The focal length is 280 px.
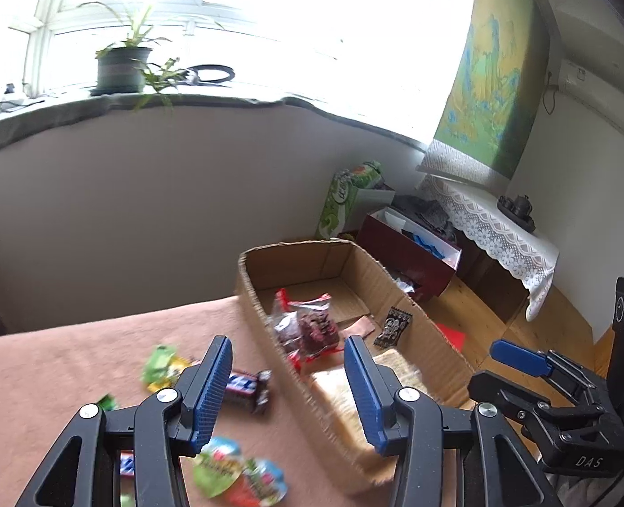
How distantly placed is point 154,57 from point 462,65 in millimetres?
1321

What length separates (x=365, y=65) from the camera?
1469 millimetres

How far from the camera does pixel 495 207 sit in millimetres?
1123

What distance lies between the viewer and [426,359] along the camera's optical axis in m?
0.28

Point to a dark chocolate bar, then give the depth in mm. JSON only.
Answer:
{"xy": [248, 388], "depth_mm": 214}

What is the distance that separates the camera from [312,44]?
122.4 centimetres

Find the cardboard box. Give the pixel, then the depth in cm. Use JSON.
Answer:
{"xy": [419, 332], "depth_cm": 29.3}

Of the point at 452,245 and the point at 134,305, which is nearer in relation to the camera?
the point at 134,305

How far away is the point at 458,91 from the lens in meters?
0.87

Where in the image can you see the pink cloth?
(46, 376)

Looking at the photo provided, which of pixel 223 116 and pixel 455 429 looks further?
pixel 223 116

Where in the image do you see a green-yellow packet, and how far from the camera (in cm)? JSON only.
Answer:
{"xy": [162, 368], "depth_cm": 20.7}

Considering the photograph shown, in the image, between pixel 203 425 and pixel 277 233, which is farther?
pixel 277 233

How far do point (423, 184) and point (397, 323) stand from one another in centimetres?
102.2

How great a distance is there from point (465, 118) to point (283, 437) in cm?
132.6

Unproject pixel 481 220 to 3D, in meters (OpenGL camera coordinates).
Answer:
(0.691, 0.144, -0.967)

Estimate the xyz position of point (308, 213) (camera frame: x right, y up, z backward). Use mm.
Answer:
(-11, 132, -916)

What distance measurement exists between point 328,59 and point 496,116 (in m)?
1.01

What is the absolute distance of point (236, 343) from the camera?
10.54 inches

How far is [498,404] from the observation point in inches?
4.20

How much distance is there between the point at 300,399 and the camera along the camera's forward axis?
0.19 metres
